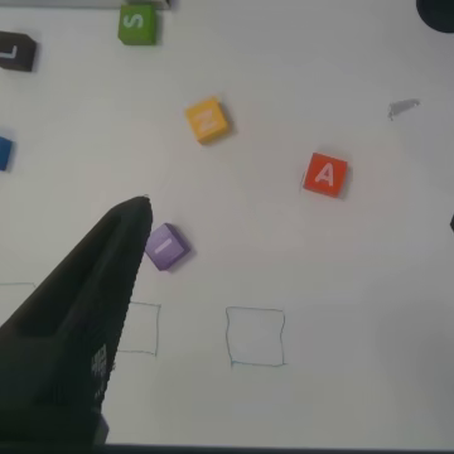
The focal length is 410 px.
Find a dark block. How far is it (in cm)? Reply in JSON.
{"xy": [15, 46], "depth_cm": 36.9}
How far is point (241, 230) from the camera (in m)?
0.358
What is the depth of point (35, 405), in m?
0.064
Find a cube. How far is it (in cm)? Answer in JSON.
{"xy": [167, 246], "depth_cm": 34.6}
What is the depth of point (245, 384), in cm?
34.9
